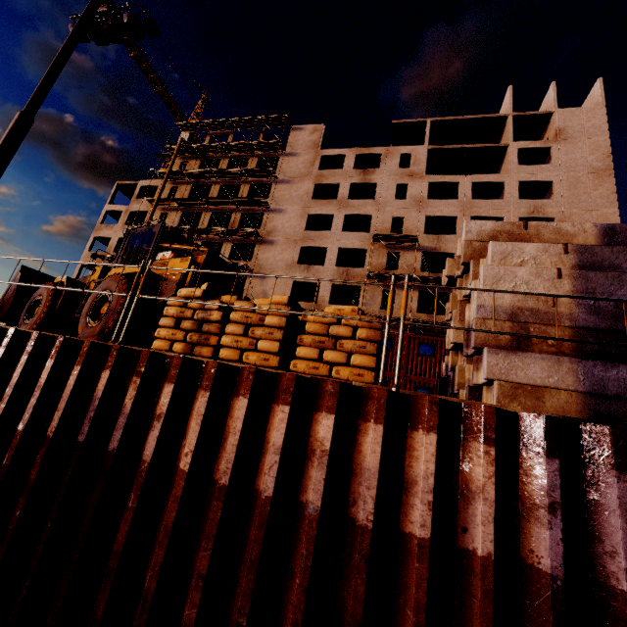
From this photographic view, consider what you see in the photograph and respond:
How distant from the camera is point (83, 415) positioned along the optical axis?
162 inches

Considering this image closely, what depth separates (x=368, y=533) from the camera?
2859mm

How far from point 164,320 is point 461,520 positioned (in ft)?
16.7

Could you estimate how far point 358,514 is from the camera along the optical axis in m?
2.96

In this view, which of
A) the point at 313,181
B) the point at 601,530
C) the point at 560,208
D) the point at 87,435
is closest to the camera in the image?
the point at 601,530

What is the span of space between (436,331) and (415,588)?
25.8 m

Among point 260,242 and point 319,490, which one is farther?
point 260,242

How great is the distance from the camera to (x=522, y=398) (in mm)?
3545

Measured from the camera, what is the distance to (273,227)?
34.2 m

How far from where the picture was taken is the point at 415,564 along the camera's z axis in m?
2.71

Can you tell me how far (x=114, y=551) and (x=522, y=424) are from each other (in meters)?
4.36

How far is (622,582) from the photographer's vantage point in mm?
2398

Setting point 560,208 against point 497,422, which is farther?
point 560,208

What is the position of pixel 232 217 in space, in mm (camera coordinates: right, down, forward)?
(-9297, -11100, 36062)

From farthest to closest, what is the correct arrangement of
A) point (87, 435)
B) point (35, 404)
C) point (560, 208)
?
point (560, 208), point (35, 404), point (87, 435)

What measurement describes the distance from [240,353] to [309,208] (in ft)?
104

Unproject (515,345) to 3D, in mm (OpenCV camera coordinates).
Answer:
(2429, 382, 3764)

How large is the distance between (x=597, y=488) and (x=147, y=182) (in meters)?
49.5

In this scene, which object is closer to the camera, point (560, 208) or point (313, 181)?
point (560, 208)

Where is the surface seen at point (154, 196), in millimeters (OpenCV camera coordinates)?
(-22534, -16571, 44375)

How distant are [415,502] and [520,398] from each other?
68.3 inches

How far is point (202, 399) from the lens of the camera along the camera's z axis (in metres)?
3.67

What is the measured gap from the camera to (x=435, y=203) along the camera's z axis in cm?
3078
